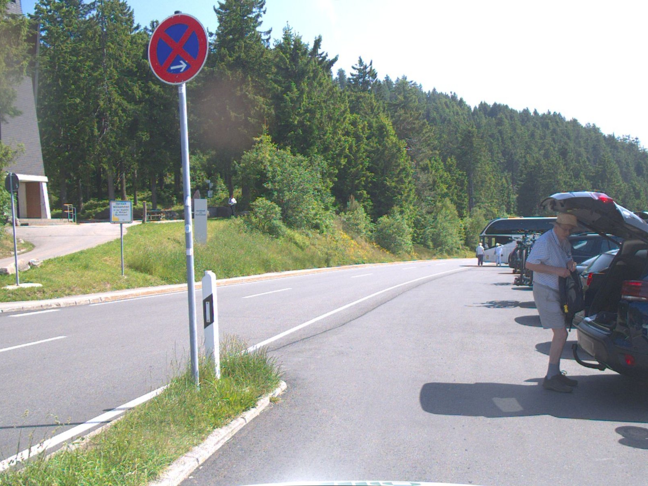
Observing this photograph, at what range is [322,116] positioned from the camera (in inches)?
2336

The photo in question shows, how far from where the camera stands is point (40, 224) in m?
42.6

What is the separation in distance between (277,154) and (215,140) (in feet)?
46.4

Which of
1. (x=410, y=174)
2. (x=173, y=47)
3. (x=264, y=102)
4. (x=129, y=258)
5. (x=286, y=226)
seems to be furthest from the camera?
(x=410, y=174)

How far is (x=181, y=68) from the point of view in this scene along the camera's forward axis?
5.75 metres

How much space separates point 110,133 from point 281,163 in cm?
1933

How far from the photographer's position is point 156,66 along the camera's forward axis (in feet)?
18.7

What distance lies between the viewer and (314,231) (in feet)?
172

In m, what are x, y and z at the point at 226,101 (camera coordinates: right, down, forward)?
(-9.22, -12.74, 61.91)

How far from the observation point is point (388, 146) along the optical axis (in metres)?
76.0

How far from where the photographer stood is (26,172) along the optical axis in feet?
146

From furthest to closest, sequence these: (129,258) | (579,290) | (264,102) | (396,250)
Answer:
(396,250), (264,102), (129,258), (579,290)

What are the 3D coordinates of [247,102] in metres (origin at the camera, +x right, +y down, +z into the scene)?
(-7.01, -12.31, 60.02)

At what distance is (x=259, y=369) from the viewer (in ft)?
20.9

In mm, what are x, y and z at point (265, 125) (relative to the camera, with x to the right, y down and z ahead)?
(-5058, -9560, 56052)

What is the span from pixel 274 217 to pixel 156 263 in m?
16.6

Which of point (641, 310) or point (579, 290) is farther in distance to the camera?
point (579, 290)

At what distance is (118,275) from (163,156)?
4136 centimetres

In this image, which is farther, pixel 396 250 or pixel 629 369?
pixel 396 250

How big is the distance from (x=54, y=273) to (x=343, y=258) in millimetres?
30718

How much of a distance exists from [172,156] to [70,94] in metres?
10.9

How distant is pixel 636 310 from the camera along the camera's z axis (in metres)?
5.86

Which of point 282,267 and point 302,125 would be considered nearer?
point 282,267
